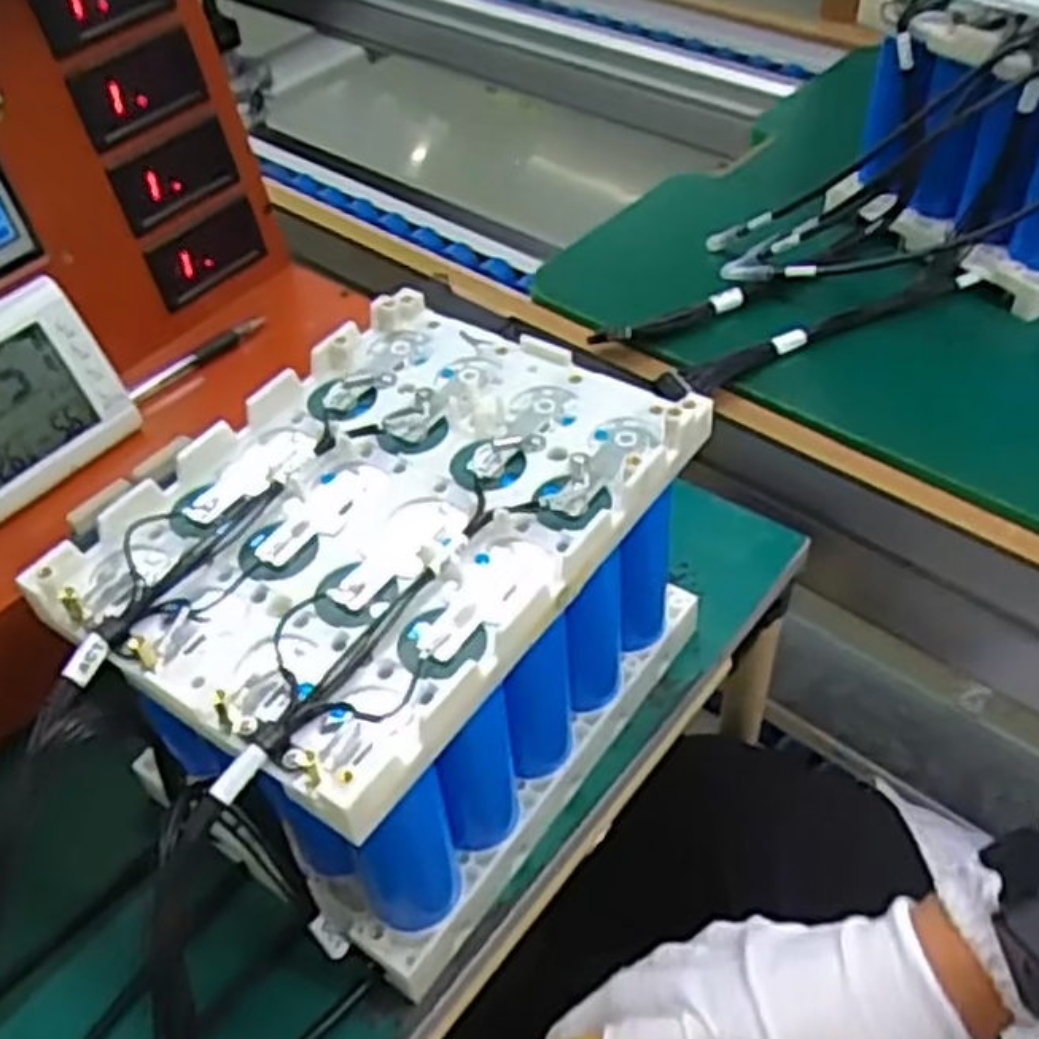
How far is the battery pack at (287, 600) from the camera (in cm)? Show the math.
Edges: (193, 776), (643, 388)
Actual size ≈ 26.5 cm
Size in the image = √((643 - 193)² + (776 - 388)²) = 594 px
Focal length ≈ 1060 px
Depth = focal length × actual size / size in the image = 1060 × 26.5 / 594 = 47.3 cm
